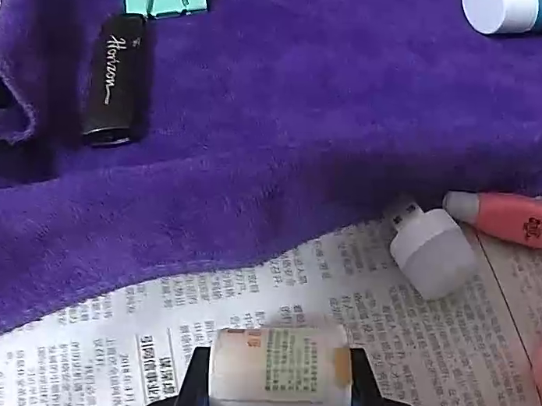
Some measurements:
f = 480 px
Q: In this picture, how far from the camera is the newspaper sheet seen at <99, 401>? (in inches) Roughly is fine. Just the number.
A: 5
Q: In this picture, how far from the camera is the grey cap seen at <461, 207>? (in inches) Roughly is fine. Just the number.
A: 6
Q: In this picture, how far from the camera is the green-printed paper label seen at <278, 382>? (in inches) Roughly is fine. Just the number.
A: 4
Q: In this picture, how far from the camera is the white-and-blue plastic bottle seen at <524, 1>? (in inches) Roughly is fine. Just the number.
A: 8
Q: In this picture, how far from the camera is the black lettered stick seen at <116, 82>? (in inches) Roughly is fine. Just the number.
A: 7
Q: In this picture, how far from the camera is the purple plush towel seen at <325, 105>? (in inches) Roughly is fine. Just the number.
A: 7
